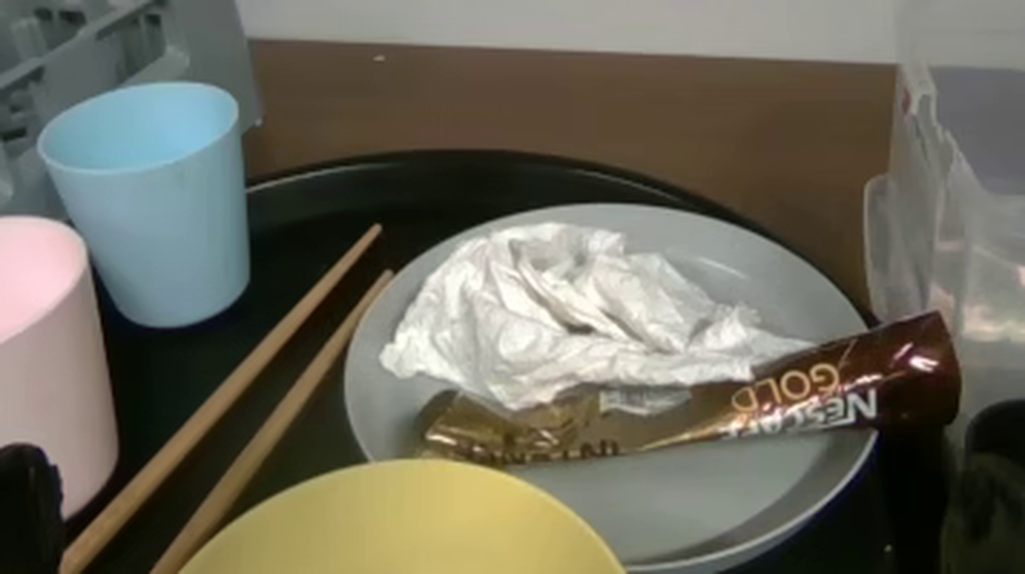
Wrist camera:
Does the light blue cup located at [124, 185] measure wider than 3cm?
Options: No | Yes
-> Yes
When the white plate located at [693, 506] is moved to the light blue cup located at [124, 185], does it go right or left in the photo?
Options: left | right
-> left
In relation to the light blue cup located at [124, 185], is the yellow bowl located at [394, 532] right or left in the image?
Options: right | left
-> right
Moving the light blue cup located at [124, 185] horizontally to reach the brown wrapper located at [880, 377]: right or left?
Options: left | right
-> right
If the robot picked up the brown wrapper located at [880, 377] and carried it over to the yellow bowl located at [394, 532], would it move up or down in the image?
Options: up | down
-> down
On the screen, to get to the white plate located at [693, 506], which vertical direction does the brown wrapper located at [880, 377] need to take?
Options: down | up
-> down
